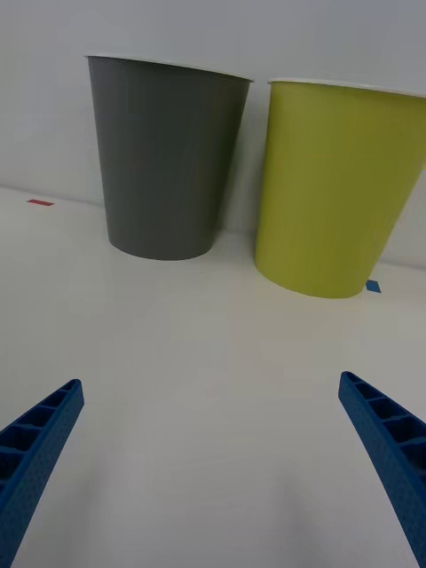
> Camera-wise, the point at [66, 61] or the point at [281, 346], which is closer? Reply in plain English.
That would be the point at [281, 346].
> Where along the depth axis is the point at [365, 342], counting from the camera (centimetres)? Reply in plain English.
Maybe 36.0 centimetres.
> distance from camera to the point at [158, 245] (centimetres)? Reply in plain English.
Roughly 46.0 centimetres.
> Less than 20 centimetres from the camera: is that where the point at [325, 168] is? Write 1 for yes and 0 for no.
0
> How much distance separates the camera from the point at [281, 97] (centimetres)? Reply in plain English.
That's 36.4 centimetres.
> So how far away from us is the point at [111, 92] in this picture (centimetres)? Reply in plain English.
About 37.3 centimetres from the camera.
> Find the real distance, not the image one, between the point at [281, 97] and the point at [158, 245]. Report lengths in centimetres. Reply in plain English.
Looks like 22.6 centimetres.
